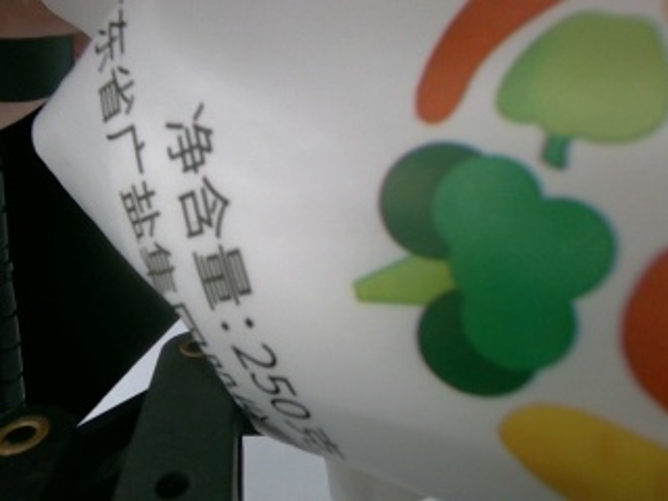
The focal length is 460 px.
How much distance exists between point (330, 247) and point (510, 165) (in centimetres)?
2.1

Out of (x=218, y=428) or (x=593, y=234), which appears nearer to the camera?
(x=593, y=234)

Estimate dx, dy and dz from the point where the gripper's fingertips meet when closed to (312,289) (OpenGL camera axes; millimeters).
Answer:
(-5, 2, 56)

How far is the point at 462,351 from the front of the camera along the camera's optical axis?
0.05 m

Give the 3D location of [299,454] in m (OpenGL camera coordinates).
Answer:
(-0.016, -0.096, -0.212)

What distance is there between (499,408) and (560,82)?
35 millimetres

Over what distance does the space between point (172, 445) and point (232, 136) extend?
1.70 inches

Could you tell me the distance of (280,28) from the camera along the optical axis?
54 millimetres

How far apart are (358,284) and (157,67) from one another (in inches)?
1.59

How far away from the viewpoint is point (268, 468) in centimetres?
21.4

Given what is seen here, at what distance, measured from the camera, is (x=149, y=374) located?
0.34m

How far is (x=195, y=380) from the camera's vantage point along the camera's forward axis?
0.245ft

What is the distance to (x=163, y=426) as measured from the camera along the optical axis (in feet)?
0.21

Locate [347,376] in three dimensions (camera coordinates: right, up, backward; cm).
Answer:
(0.2, -1.6, -5.8)

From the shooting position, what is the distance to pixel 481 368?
0.05m

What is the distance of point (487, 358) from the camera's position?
0.166 ft

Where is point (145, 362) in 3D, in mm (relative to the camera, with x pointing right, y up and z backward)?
(-151, -89, -353)

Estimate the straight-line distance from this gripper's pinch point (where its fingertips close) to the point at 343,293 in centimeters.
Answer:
5.8

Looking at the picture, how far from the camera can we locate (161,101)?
6.1 cm

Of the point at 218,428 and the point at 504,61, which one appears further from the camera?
the point at 218,428

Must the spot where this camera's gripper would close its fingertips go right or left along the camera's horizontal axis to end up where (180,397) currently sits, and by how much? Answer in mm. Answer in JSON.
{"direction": "left", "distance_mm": 26}

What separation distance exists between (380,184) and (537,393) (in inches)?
1.10

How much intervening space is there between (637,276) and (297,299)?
0.04 m

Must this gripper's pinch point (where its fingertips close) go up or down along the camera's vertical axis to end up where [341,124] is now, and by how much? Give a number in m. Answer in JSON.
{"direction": "up", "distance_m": 0.021}
